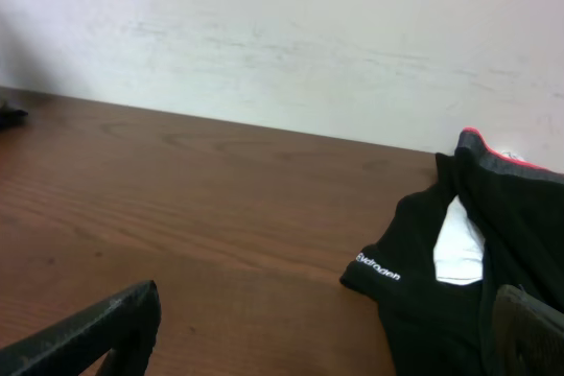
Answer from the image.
**What forward distance along the gripper's pointing direction separates the fingertips from the black garment seen at (522, 202)? (in centimetres)**
30.6 centimeters.

**The black garment seen at (522, 202) sits on which side of the fingers, left or right?**
Right.

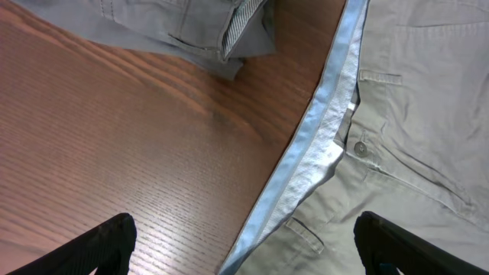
**What forward distance along the gripper's pointing direction separates the fingertips from the cloth seen at (411, 176)? (in centimetres)**
17.1 centimeters.

**The cloth seen at (411, 176) sits on which side of the fingers, left or right?**
Right.

